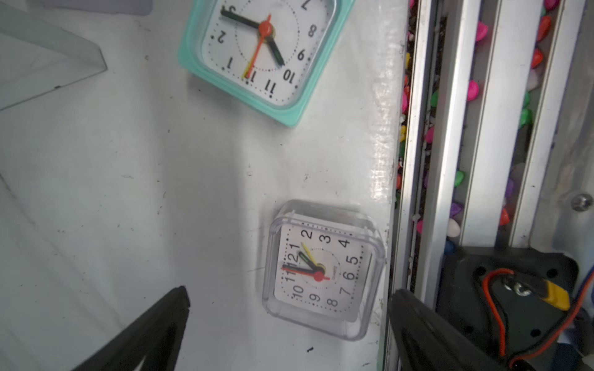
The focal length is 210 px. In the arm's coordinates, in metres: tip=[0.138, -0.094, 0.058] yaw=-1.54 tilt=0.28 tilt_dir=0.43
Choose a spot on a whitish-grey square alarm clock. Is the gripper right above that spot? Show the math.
Whitish-grey square alarm clock: at (322, 271)
Going straight down, the gripper lands at: (298, 261)
Offset right in the image ~ 0.015 m
Offset up in the image ~ -0.005 m
Image right, in the arm's axes = (cos(yaw), sin(yaw)) = (cos(-1.54), sin(-1.54)) = (0.031, -1.000)
Image up, in the arm's axes = (-sin(yaw), cos(yaw)) = (1.000, 0.031)
Move = offset right * image right + offset up * image up = 0.015 * (0.031, -1.000) + (-0.005) * (1.000, 0.031) = (-0.005, -0.015) m
Target = tip + move = (0.138, -0.094) + (-0.005, -0.015) = (0.133, -0.109) m
Distance to move = sqrt((-0.005)**2 + (-0.015)**2) = 0.016 m
Lined up (within 0.02 m)? 0.016 < 0.02, so yes
